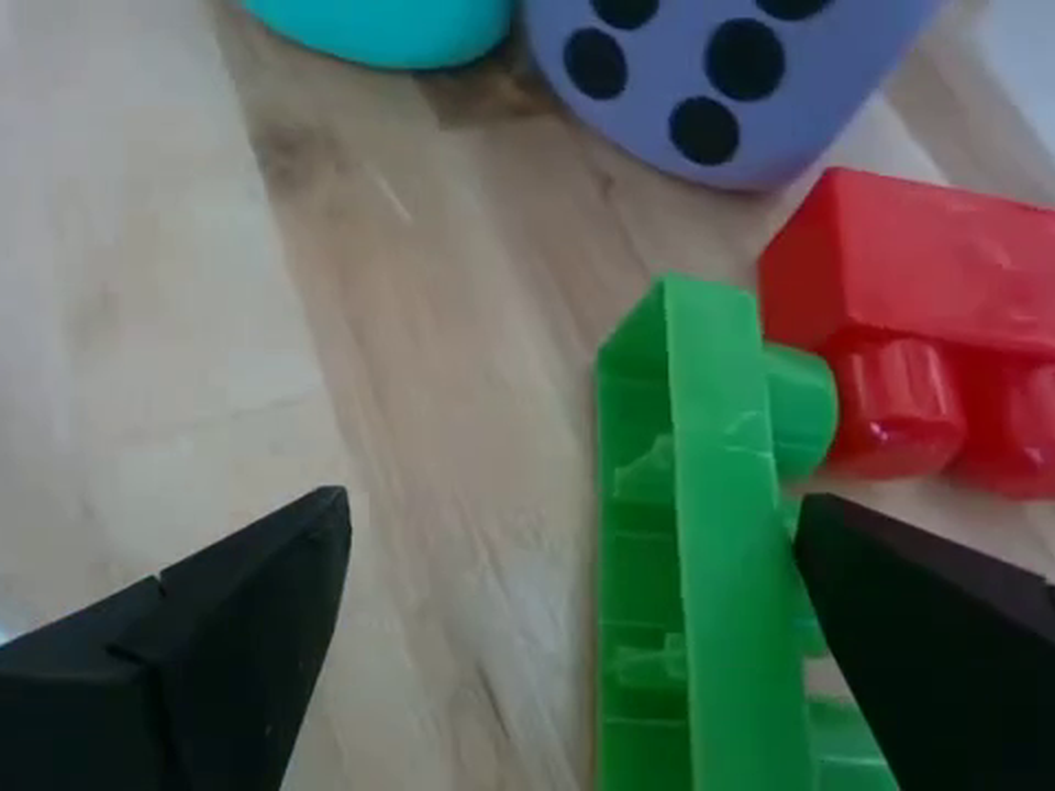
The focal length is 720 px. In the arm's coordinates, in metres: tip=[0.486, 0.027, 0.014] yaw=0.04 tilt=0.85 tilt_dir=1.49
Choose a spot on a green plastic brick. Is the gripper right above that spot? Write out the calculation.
Green plastic brick: pixel (717, 403)
Spot straight below the gripper: (547, 563)
Gap right in the image ≈ 0.022 m
Gap up in the image ≈ 0.018 m
Image right, in the arm's axes = (cos(yaw), sin(yaw)) = (cos(0.04), sin(0.04)) = (0.999, 0.040)
Image up, in the arm's axes = (-sin(yaw), cos(yaw)) = (-0.040, 0.999)
Move = gap right · image right + gap up · image up = 0.022 · (0.999, 0.040) + 0.018 · (-0.040, 0.999) = (0.021, 0.019) m
Goal = tip + move = (0.486, 0.027) + (0.021, 0.019) = (0.507, 0.046) m
Distance to move = √(0.021² + 0.019²) = 0.028 m
Lined up (within 0.02 m)? 0.028 ≥ 0.02, so no
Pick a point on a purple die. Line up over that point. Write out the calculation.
Purple die: pixel (722, 86)
Spot straight below the gripper: (547, 563)
Gap right in the image ≈ 0.033 m
Gap up in the image ≈ 0.093 m
Image right, in the arm's axes = (cos(yaw), sin(yaw)) = (cos(0.04), sin(0.04)) = (0.999, 0.040)
Image up, in the arm's axes = (-sin(yaw), cos(yaw)) = (-0.040, 0.999)
Move = gap right · image right + gap up · image up = 0.033 · (0.999, 0.040) + 0.093 · (-0.040, 0.999) = (0.029, 0.094) m
Goal = tip + move = (0.486, 0.027) + (0.029, 0.094) = (0.515, 0.121) m
Distance to move = √(0.029² + 0.094²) = 0.098 m
Lined up already (within 0.02 m)? 0.098 ≥ 0.02, so no
